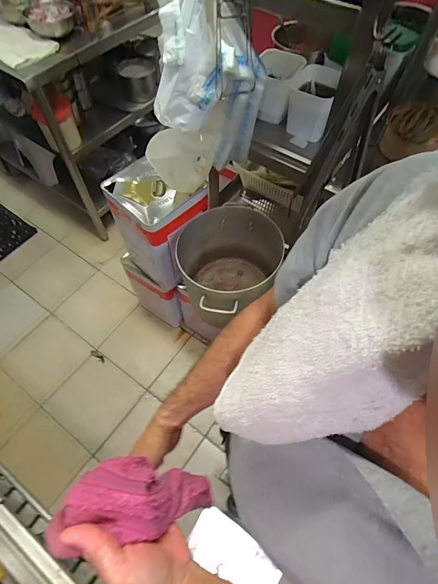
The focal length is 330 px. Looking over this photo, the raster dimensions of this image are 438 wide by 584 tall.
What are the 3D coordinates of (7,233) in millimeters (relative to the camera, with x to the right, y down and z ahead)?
(-1121, -310, 1749)

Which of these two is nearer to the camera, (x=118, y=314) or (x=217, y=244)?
(x=217, y=244)

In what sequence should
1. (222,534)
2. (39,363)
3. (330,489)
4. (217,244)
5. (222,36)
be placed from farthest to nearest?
(39,363) → (217,244) → (222,534) → (222,36) → (330,489)

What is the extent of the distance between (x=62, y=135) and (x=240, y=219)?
758 millimetres

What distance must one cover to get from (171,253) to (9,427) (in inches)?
38.33

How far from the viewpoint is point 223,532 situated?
2.857ft

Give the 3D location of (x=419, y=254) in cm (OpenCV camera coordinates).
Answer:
(9.7, -1.8, 16.0)

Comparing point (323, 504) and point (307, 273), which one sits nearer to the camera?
point (323, 504)

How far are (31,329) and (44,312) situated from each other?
0.327 feet

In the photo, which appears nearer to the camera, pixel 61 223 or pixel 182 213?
pixel 182 213

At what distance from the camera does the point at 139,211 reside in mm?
933

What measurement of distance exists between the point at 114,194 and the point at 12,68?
0.531 m

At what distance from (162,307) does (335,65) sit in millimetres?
1084

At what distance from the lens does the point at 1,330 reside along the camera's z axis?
1.553m

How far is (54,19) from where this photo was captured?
42.48 inches

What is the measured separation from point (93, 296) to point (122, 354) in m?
0.327

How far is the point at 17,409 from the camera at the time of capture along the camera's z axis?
4.400 ft

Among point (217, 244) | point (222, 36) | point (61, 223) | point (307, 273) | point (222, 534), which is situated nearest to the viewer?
point (307, 273)

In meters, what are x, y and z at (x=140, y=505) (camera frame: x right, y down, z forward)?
(-0.070, 0.191, 0.295)

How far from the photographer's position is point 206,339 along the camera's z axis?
145.6 cm

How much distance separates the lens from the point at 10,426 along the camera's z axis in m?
1.296

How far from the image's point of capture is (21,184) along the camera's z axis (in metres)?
1.841

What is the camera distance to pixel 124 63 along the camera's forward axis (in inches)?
58.12
